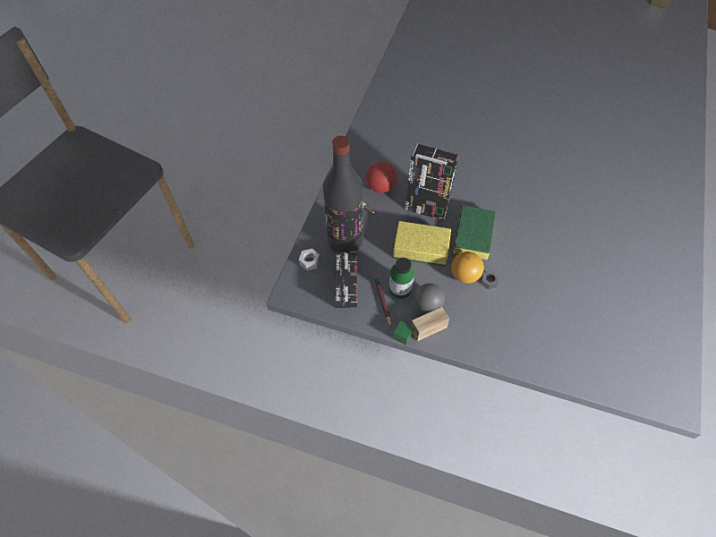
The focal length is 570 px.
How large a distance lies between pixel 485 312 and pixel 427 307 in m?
0.131

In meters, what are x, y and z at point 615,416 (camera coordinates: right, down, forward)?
(0.867, 0.499, 1.907)

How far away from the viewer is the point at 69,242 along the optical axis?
1734 mm

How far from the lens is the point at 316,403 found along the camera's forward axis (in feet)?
6.352

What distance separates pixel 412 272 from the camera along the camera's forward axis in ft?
3.628

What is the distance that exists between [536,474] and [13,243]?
2.158 metres

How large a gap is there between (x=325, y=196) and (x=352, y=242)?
0.144 meters

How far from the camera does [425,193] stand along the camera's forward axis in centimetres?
120.9

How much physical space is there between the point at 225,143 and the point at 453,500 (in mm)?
2378

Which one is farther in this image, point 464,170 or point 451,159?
point 464,170

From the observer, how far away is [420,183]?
3.893 ft

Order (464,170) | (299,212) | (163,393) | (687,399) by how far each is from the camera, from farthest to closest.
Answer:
(299,212) > (464,170) > (687,399) > (163,393)

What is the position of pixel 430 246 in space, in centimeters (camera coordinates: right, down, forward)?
(15.0, -4.6, 118.0)

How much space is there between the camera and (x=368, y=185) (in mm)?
1287

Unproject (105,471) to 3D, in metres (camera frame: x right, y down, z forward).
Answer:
(-0.814, 0.653, 1.822)

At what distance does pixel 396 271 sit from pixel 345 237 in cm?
14.0

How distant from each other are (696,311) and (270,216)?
1632 mm

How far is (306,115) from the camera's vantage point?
104.85 inches

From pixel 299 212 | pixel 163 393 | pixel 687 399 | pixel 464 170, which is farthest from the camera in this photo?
pixel 299 212

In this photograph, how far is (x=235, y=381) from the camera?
197.8cm

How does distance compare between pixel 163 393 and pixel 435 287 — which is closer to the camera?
pixel 163 393

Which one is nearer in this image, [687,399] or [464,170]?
[687,399]

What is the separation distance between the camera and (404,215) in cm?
127.3
